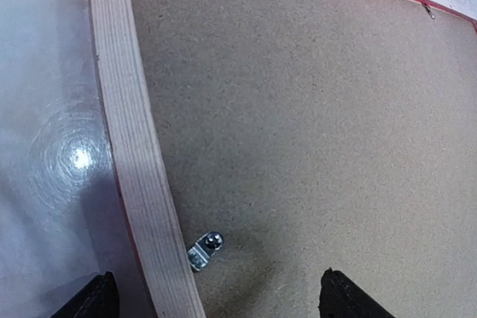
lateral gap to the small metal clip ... left: 0.4 cm
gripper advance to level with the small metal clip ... 1.1 cm
